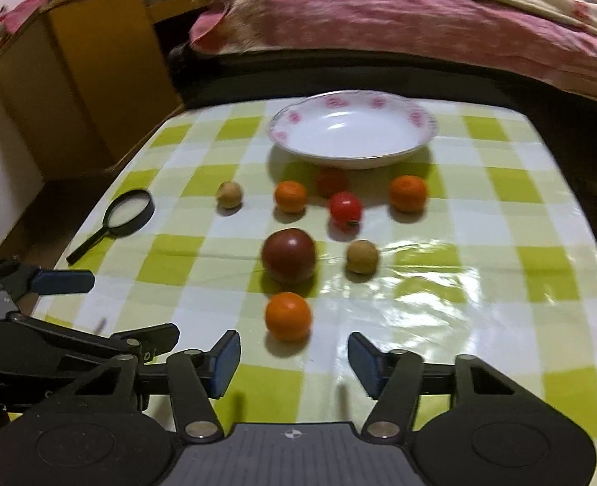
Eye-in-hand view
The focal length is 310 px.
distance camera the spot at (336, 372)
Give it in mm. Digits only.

185

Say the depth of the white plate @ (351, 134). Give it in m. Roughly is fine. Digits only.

0.35

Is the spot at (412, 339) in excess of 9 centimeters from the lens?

yes

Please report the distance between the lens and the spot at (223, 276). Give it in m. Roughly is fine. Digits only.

0.25

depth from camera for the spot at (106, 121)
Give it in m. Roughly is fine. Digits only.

0.67

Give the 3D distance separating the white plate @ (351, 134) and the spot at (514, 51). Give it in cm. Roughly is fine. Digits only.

29

